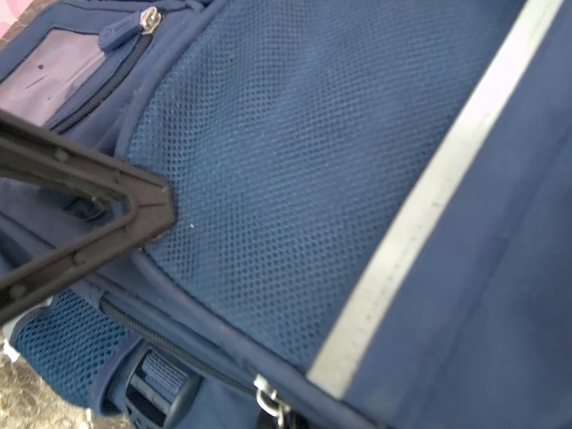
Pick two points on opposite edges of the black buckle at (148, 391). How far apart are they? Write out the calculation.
Real size ≈ 3.1 cm
Edge pixels: (128, 381), (186, 411)
Size in pixels = √((186 − 128)² + (411 − 381)²) = 65 px
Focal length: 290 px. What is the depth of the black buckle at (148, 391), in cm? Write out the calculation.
Depth = focal length × real size ÷ size in pixels = 290 × 3.1 ÷ 65 = 13.8 cm
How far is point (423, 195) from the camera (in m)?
0.080
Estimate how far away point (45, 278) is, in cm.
7.1
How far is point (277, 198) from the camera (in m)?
0.092
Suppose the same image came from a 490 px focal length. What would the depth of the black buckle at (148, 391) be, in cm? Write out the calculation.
Depth = focal length × real size ÷ size in pixels = 490 × 3.1 ÷ 65 = 23.4 cm
